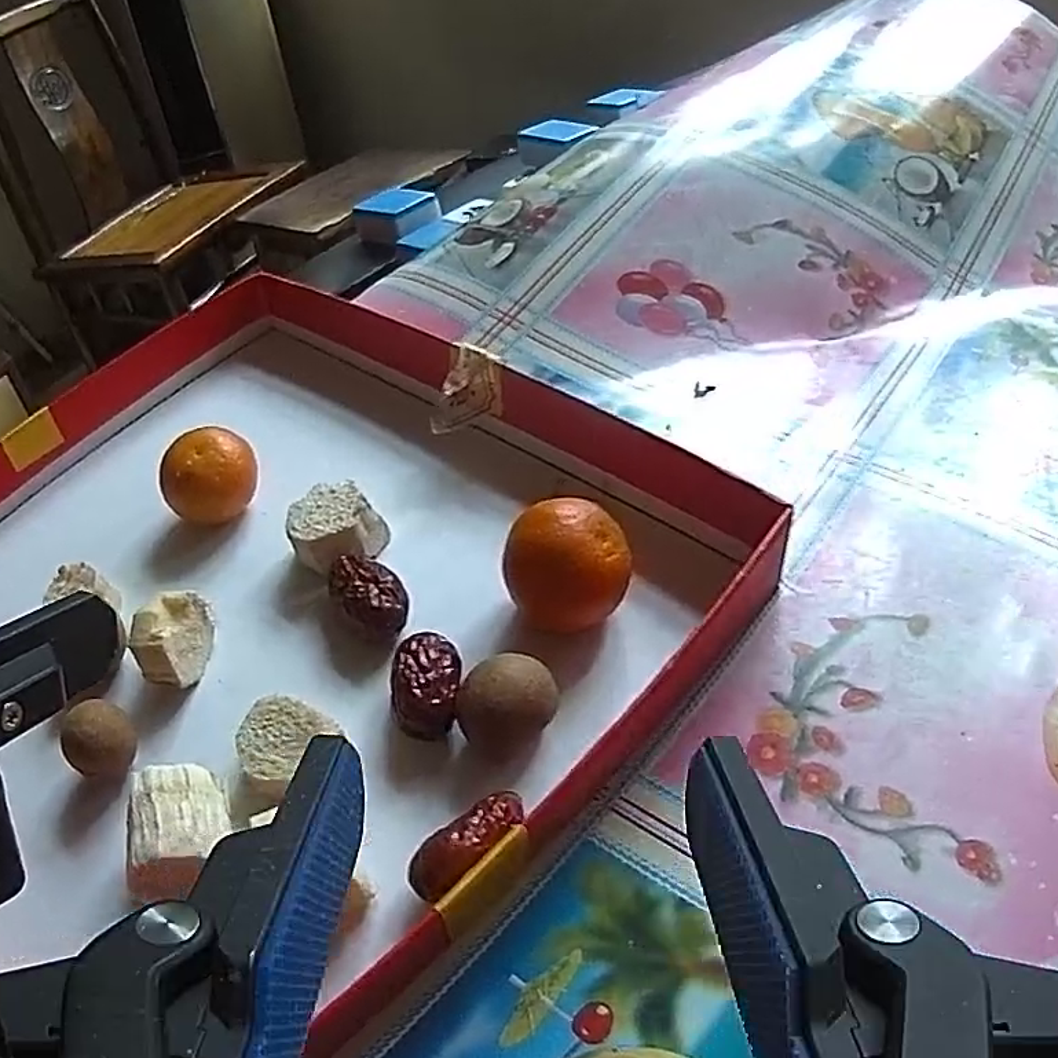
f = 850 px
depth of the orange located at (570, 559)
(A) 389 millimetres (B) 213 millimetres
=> B
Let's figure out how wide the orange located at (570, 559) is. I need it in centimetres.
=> 3.3 centimetres
